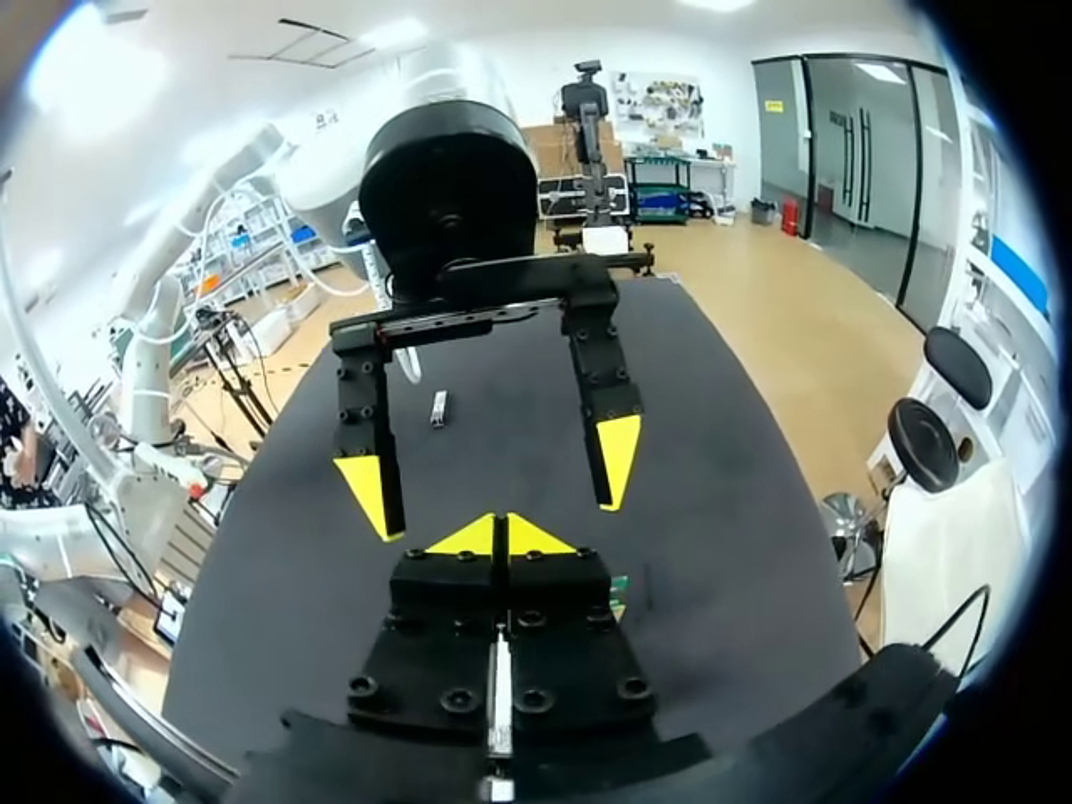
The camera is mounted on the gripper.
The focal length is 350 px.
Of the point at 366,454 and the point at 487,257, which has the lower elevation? point at 366,454
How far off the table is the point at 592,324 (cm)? 19.1
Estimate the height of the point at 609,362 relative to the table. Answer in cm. 18.1
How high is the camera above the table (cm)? 27.2
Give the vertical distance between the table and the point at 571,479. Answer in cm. 0.0
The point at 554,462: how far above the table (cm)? 0.0
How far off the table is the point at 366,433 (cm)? 18.2
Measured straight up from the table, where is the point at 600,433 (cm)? 16.8
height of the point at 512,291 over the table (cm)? 20.9
